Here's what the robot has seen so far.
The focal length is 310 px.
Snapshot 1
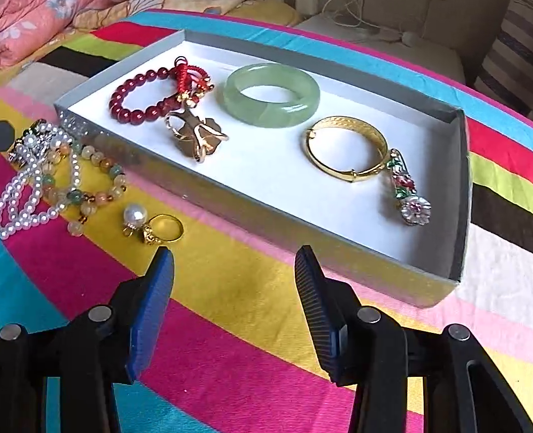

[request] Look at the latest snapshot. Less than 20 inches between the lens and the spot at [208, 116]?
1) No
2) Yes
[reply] 2
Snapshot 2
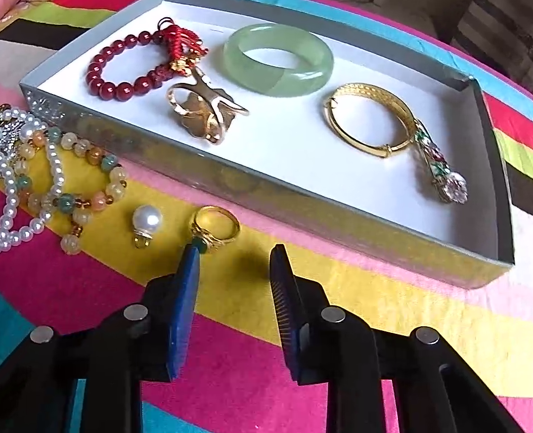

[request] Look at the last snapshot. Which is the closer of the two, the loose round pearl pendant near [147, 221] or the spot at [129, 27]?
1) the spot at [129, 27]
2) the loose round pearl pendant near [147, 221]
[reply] 2
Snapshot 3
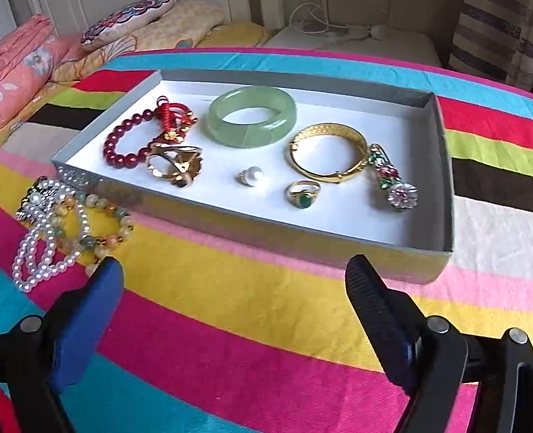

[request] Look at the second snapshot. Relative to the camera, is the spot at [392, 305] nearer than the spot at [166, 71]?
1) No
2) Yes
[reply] 2
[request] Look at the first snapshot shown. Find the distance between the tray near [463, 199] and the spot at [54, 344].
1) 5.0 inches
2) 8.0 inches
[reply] 2
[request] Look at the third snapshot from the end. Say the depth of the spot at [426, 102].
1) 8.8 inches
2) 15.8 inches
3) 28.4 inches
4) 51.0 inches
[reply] 1
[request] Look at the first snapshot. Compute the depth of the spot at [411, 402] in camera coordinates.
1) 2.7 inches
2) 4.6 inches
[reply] 2
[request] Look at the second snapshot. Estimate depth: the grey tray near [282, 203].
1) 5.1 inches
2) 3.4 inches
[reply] 1
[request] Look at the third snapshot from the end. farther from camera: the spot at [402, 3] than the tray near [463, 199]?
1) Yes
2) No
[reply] 1
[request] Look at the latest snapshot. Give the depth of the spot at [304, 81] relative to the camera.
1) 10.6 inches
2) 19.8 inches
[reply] 1
